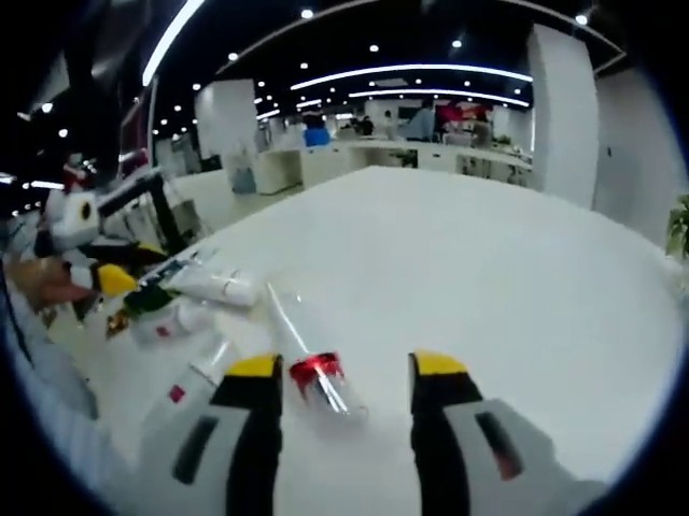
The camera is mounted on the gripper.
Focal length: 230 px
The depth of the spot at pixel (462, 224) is 402 millimeters.
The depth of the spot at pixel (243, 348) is 196 millimeters.
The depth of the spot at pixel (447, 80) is 3453 millimeters.
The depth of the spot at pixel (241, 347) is 197 millimeters.
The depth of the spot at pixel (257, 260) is 339 millimeters.
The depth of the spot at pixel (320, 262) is 320 millimeters.
